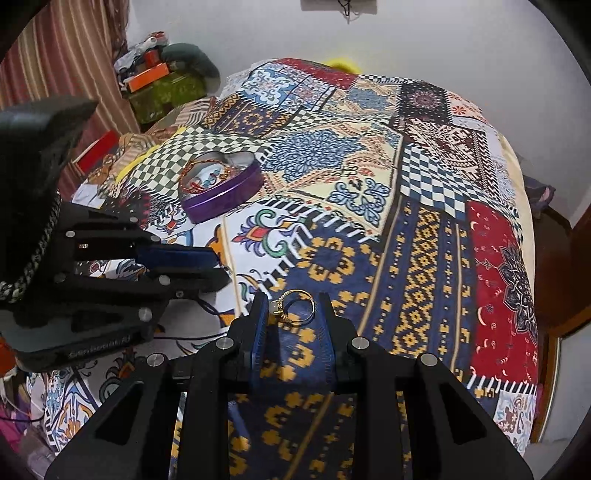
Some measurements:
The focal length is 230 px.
Is the bed at (x=424, y=258) nearer the camera than the spot at pixel (x=406, y=314) is?
No.
Is the spot at pixel (x=120, y=185) nearer the camera than the spot at pixel (x=269, y=411) is?
No.
Is the spot at pixel (x=416, y=231) nearer the camera than the spot at pixel (x=97, y=316) is?
No.
Is the spot at pixel (x=248, y=111) nearer the camera than the spot at pixel (x=150, y=245) is?
No.
What is the direct line distance between the spot at pixel (x=416, y=231) and the spot at pixel (x=120, y=185)? A rough figure will do.
Approx. 485 millimetres.
